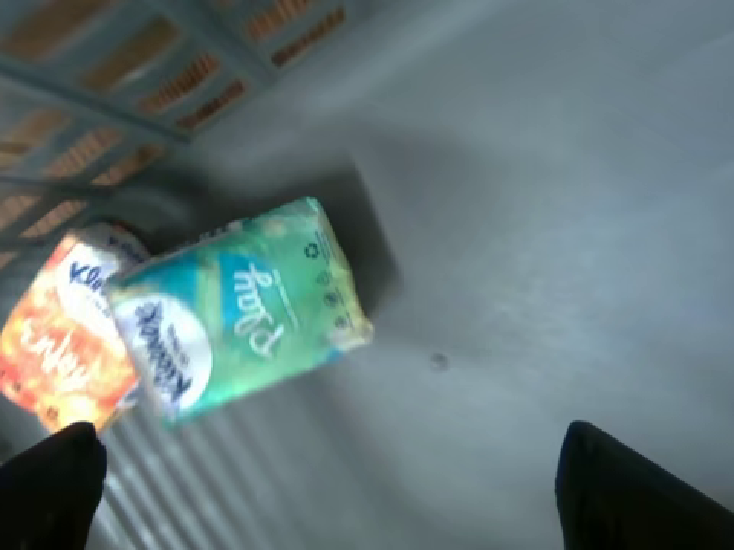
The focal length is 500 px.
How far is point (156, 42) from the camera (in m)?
0.11
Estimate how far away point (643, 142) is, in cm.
15.9
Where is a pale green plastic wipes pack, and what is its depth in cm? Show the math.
Position in the image: (239, 312)
Endpoints: (132, 356), (345, 264)
Span in the image = sqrt((345 - 132)**2 + (356 - 264)**2) = 232 px
True span ~ 7.2 cm
Distance from the camera = focal length * true span / span in the image = 500 * 7.2 / 232 = 15.5 cm
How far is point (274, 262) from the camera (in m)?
0.15
